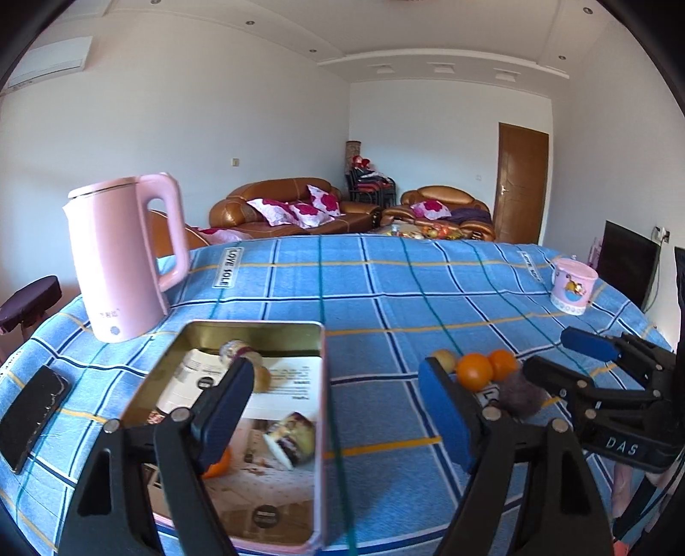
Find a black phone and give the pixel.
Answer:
[30, 417]

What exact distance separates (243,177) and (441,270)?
2.741m

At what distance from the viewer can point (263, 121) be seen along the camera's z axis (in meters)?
2.539

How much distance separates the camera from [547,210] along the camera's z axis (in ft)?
9.911

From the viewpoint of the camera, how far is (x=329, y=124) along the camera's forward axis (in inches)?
140.52

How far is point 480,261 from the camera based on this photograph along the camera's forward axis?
1.502 feet

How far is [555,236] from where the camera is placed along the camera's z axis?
2.828 m

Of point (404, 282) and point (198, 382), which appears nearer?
point (198, 382)

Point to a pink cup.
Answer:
(573, 285)

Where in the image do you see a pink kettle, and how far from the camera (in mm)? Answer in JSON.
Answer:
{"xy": [124, 261], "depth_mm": 257}

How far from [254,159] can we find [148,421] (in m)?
3.046

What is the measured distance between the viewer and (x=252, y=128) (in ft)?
8.023

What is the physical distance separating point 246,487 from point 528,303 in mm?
481

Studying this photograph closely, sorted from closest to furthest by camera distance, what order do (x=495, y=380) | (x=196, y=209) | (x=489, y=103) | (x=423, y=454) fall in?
(x=423, y=454), (x=495, y=380), (x=196, y=209), (x=489, y=103)

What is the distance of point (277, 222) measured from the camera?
220.4 centimetres

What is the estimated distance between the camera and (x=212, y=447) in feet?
0.211

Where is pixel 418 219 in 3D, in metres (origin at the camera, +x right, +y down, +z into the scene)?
(1.055, -0.925, 3.114)

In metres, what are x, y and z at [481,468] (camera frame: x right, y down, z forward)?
(0.038, 0.045, 0.048)

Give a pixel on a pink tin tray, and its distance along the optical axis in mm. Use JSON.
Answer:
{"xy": [322, 398], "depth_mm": 167}

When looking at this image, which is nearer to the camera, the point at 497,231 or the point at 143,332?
the point at 143,332

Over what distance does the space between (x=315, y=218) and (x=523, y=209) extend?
10.913 feet
